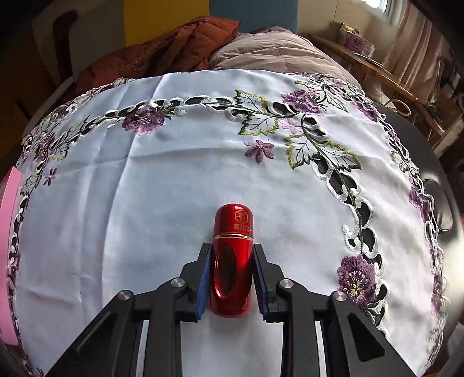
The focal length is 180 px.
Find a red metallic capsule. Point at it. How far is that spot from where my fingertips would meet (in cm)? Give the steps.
Where the fingertips would meet: pixel (232, 252), depth ≈ 12.9 cm
Red metallic capsule: pixel (232, 240), depth ≈ 10.5 cm
Ahead = object depth − fingertip depth = 10.5 − 12.9 = -2.4 cm
Right of the fingertips ≈ 0.0 cm
Down from the fingertips ≈ -1.4 cm
Distance = √(ahead² + right² + down²) = √((-2.4)² + 0.0² + (-1.4)²) = 2.8 cm
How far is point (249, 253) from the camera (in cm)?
10.6
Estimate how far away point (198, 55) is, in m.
0.353
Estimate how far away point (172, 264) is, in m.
0.116
